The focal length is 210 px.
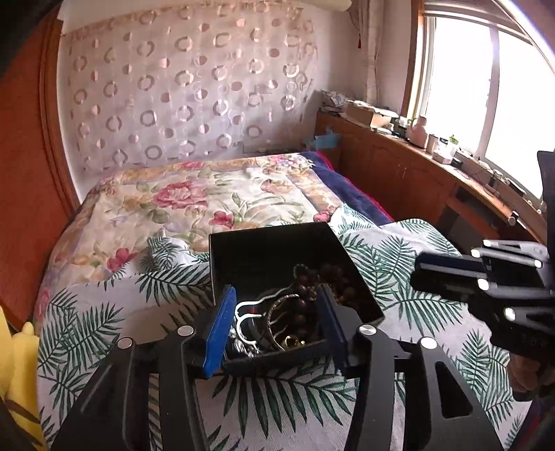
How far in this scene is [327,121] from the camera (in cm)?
179.8

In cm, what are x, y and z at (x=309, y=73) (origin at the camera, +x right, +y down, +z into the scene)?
(30.7, -153.2, 157.0)

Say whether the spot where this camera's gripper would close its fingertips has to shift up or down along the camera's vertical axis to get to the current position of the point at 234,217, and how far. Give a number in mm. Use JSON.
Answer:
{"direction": "up", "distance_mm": 103}

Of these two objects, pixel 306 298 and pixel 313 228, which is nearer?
pixel 306 298

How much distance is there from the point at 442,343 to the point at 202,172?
1199 millimetres

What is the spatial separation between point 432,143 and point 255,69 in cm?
153.0

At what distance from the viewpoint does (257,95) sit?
1.59 metres

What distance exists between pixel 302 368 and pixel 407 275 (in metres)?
0.19

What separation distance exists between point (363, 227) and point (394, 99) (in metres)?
1.53

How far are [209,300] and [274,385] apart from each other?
0.362 feet

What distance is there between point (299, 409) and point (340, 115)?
2035 mm

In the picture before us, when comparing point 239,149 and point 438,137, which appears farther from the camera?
point 239,149

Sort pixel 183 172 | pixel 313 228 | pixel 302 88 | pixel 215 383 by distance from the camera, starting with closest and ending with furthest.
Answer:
pixel 215 383 → pixel 313 228 → pixel 183 172 → pixel 302 88

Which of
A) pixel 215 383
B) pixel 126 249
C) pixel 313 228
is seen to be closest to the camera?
pixel 215 383

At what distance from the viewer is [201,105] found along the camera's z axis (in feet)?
4.86

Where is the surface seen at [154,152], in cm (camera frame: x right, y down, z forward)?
(-108.1, -73.9, 154.9)

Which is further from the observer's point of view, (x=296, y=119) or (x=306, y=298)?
(x=296, y=119)

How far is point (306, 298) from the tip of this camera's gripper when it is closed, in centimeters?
6.9

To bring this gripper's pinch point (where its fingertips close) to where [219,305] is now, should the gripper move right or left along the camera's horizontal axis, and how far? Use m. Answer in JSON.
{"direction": "left", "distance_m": 0.027}

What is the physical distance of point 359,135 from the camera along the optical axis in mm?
1498

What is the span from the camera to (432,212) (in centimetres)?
107.5

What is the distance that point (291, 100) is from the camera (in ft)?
5.59

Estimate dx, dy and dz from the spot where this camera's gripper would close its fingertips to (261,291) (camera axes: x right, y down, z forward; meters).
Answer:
(-0.016, 0.023, 0.087)

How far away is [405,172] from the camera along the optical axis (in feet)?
3.93

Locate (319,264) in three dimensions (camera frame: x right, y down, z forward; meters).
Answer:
(0.048, 0.032, 0.236)

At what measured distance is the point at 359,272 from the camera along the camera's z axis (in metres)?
0.18

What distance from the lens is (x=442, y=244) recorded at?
31.3 centimetres
